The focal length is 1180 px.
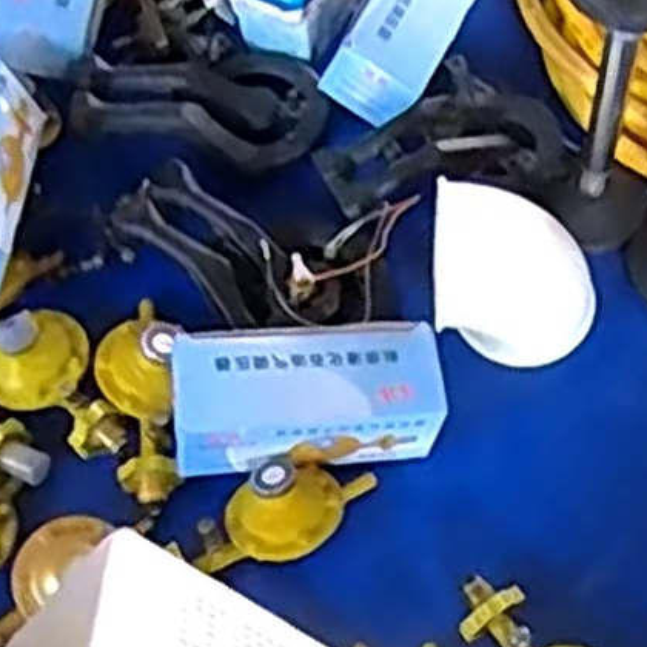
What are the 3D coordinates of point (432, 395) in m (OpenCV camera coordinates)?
(0.077, 0.051, 0.826)

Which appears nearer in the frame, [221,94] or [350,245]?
[350,245]

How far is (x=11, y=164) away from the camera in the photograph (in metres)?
0.922

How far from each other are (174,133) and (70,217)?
0.111m

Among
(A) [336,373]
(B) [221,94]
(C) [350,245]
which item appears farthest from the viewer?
(B) [221,94]

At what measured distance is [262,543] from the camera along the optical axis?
812mm

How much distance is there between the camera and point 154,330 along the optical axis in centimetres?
88.1

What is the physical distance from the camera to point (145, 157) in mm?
994

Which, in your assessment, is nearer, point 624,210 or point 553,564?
point 553,564

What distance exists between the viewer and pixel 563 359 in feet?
3.022

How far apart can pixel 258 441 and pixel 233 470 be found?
0.041 metres

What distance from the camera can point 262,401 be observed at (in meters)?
0.826

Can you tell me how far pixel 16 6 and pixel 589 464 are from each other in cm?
59.6

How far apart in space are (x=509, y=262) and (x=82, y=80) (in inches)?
15.94

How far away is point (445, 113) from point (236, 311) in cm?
23.9

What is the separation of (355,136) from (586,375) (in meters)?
0.291

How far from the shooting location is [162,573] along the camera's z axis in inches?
11.66

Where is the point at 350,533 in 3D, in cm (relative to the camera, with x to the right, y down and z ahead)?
(2.0, 15.1, 83.9)

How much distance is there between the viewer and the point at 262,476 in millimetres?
824

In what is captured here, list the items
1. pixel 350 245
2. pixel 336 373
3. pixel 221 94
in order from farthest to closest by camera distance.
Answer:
pixel 221 94 → pixel 350 245 → pixel 336 373

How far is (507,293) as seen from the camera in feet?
2.947

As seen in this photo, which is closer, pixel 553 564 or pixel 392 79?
pixel 553 564

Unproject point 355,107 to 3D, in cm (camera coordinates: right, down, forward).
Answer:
(2.8, -18.4, 101.7)
